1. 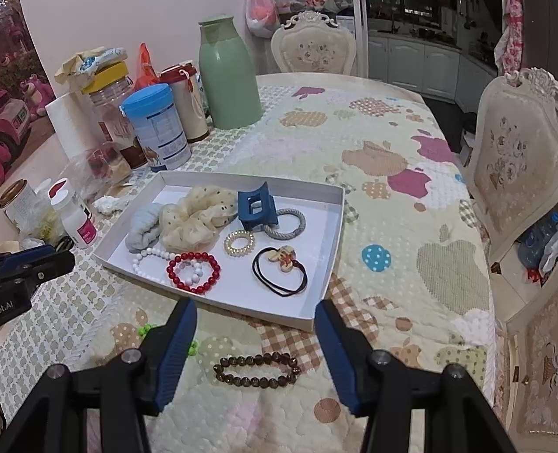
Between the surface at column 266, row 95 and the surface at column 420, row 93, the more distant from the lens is the surface at column 420, row 93.
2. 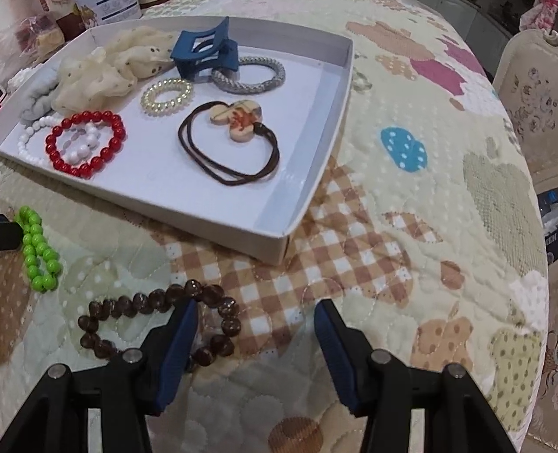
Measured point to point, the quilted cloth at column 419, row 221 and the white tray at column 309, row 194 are 8cm apart.
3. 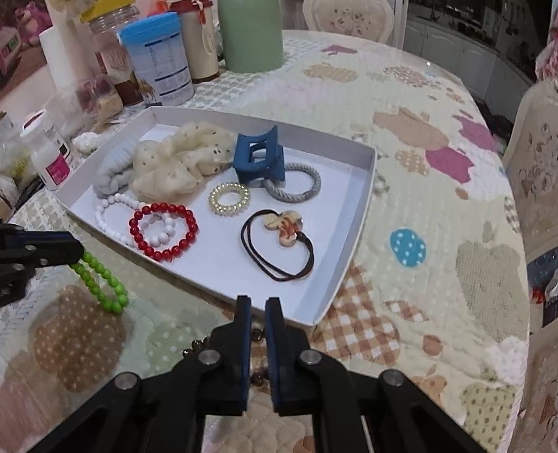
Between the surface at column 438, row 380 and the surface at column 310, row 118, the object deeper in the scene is the surface at column 310, row 118.
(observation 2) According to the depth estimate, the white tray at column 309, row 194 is 11cm from the camera.
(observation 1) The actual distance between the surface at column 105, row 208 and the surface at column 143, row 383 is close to 46cm.
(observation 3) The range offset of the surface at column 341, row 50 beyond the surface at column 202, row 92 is 16cm.
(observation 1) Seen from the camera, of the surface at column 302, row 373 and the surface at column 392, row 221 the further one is the surface at column 392, row 221.
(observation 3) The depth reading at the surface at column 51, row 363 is 16cm.
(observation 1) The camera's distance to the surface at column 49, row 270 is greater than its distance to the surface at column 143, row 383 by 7cm.
